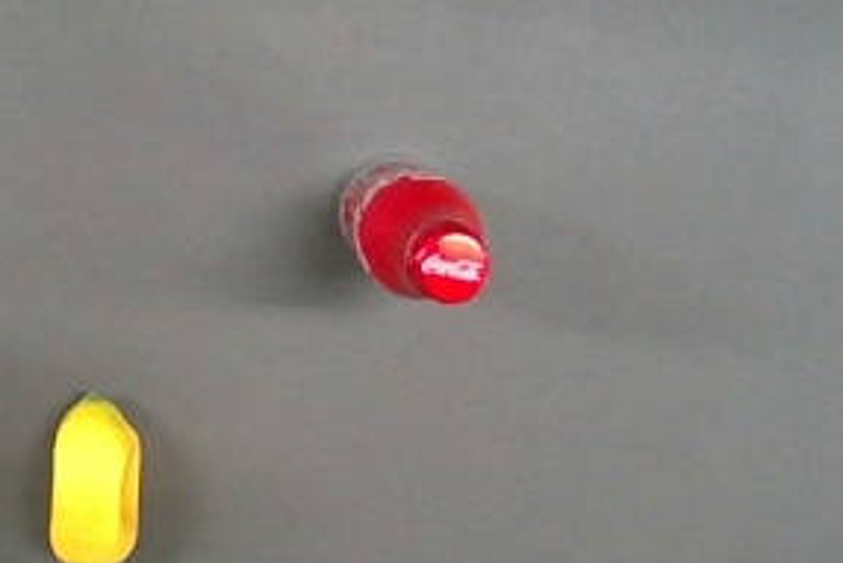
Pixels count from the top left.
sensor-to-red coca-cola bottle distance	0.475 meters
